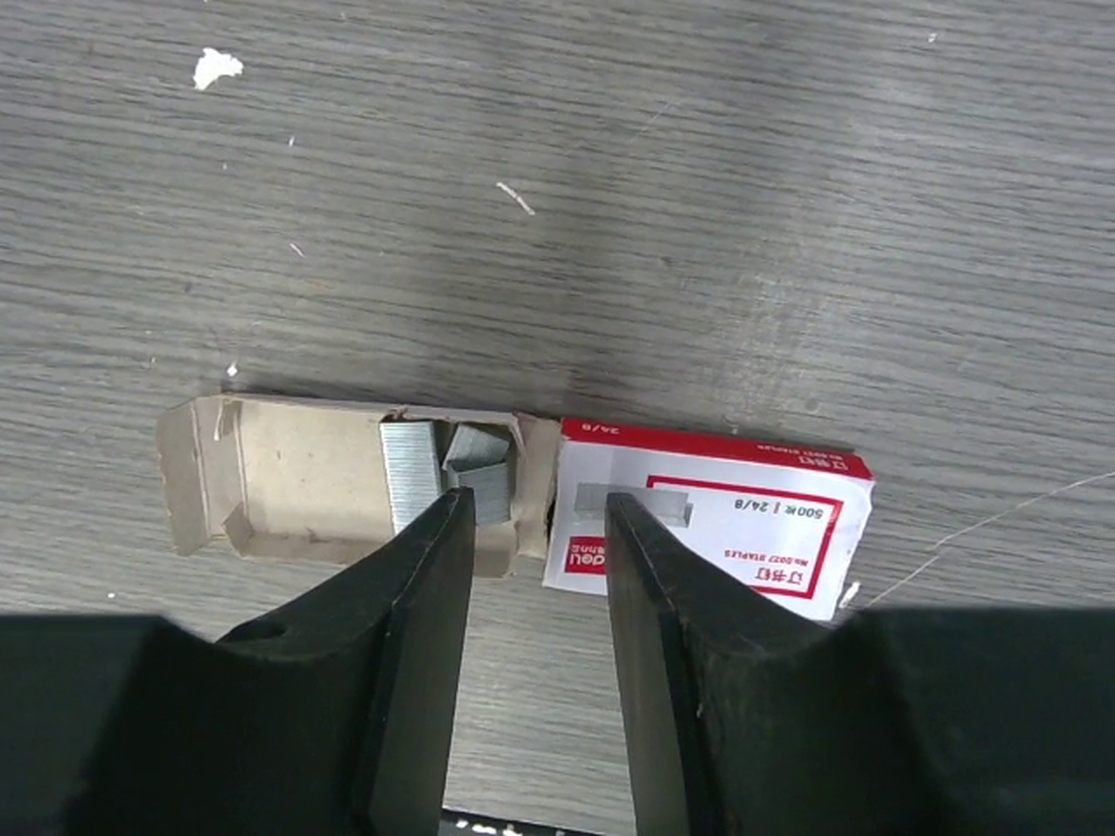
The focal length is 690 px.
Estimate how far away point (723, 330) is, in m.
0.148
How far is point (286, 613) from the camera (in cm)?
8.2
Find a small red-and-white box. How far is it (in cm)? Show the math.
Location: (772, 512)
Endpoints: (556, 502), (859, 538)
Span in pixels = √((859 − 556)² + (538 − 502)²) = 305 px
Actual span ≈ 6.6 cm
Distance from the camera = focal length × actual span ÷ span in pixels = 690 × 6.6 ÷ 305 = 14.9 cm
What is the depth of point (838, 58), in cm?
12.9
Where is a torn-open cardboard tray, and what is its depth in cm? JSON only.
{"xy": [281, 478], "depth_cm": 16.6}
